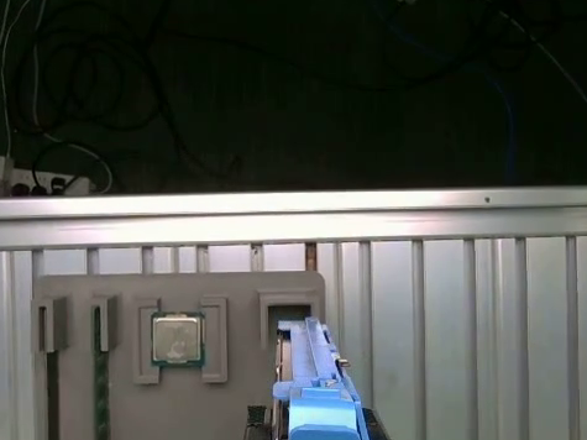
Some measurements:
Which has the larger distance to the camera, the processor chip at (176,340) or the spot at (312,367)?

the processor chip

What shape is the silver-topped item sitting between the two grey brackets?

It is roughly square.

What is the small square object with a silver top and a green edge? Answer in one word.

Processor

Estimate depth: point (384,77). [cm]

That's 121.6 centimetres.

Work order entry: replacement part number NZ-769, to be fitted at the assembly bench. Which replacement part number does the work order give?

The work order gives part number NZ-769.

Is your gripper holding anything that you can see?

I can't see anything held in the gripper, though its tips are partly hidden by its blue body.

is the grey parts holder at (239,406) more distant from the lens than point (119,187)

No

